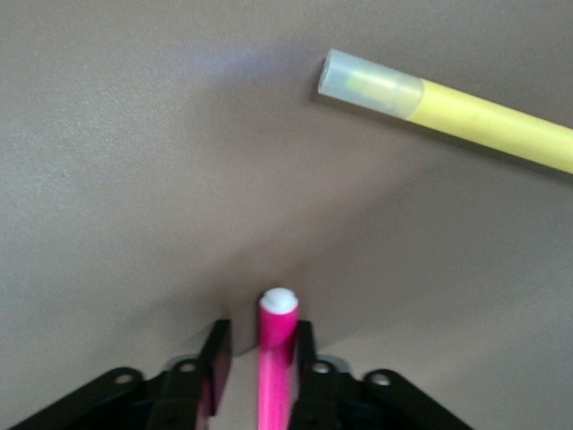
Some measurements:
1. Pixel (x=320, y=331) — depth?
Approximately 6.3 inches
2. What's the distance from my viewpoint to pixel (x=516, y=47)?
Approximately 5.2 inches
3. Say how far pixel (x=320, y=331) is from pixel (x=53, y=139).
Approximately 5.3 inches
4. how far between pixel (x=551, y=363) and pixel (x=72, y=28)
Approximately 10.1 inches
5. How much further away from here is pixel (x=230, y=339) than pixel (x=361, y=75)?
Approximately 1.3 inches
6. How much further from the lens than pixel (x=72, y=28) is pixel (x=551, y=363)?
Approximately 2.2 inches
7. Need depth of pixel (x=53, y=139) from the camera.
Approximately 5.0 inches
